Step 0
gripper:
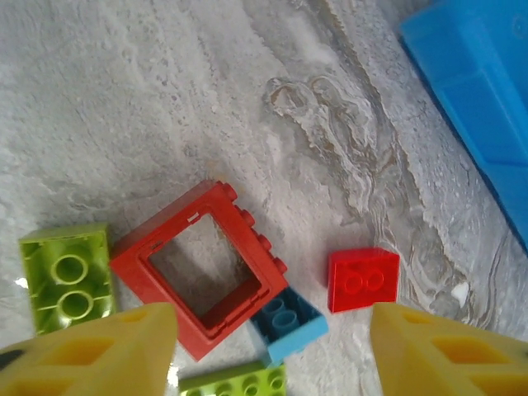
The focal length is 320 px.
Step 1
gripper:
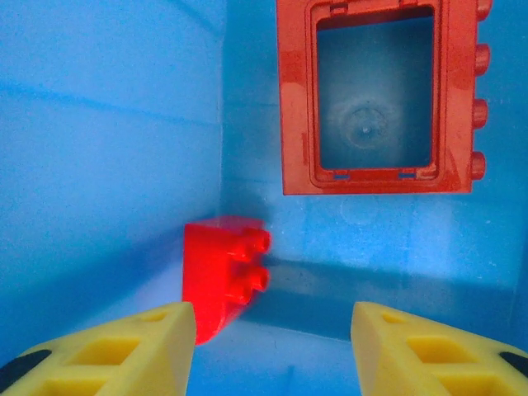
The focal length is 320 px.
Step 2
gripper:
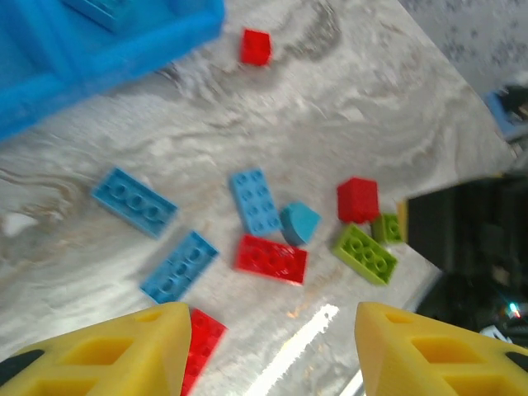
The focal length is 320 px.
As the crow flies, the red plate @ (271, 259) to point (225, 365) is 0.097 meters.
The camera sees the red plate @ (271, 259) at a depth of 0.296 meters.
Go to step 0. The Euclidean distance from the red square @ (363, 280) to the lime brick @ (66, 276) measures 0.155 meters.
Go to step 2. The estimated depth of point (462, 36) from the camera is 0.537 meters.
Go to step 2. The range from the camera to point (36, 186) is 0.269 meters.
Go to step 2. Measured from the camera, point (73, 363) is 0.062 meters away.
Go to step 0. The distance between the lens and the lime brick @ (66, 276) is 0.137 meters.
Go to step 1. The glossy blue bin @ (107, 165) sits 0.082 meters from the camera.
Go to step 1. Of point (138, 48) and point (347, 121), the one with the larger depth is point (347, 121).
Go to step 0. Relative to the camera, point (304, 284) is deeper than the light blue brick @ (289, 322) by 0.035 meters.
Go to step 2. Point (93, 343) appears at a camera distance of 0.069 meters.
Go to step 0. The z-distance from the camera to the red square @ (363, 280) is 0.194 meters.
